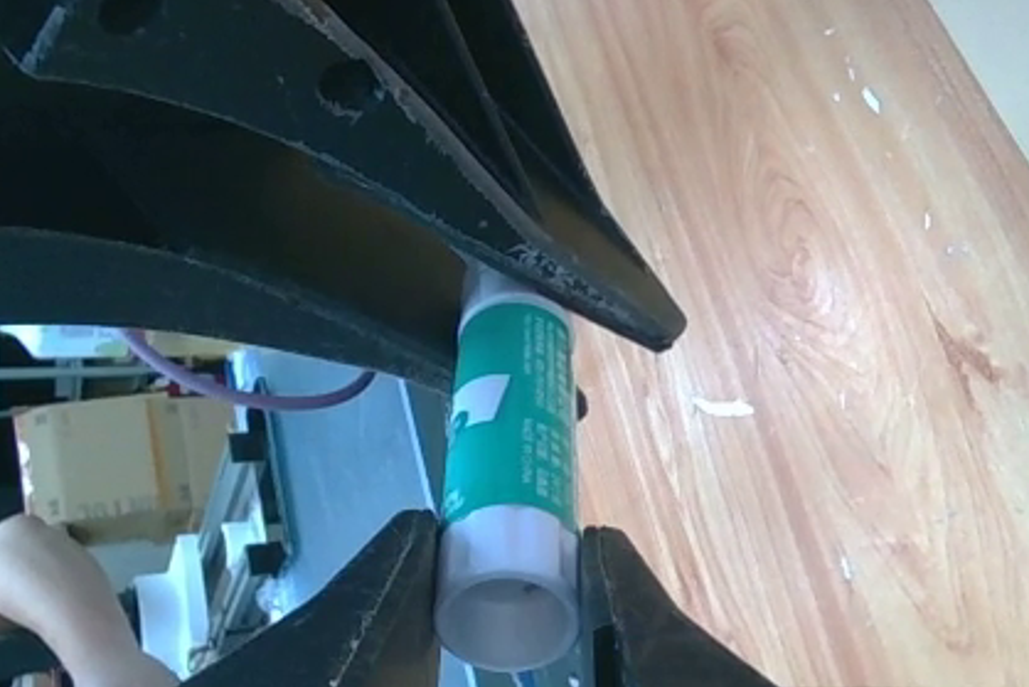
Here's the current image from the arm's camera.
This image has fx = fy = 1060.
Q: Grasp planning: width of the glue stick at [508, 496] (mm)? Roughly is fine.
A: 17
